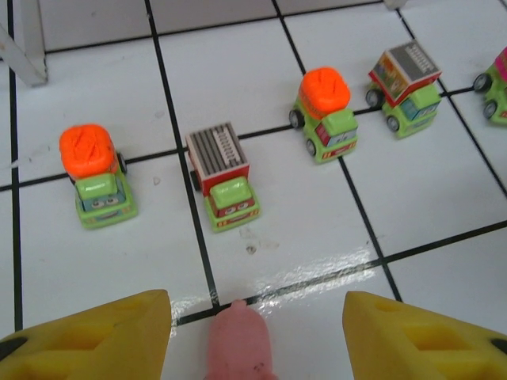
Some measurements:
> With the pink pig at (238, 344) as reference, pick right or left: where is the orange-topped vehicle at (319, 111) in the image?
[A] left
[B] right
[B] right
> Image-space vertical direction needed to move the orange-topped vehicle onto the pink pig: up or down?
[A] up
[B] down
[B] down
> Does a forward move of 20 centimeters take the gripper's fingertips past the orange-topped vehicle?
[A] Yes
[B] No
[A] Yes
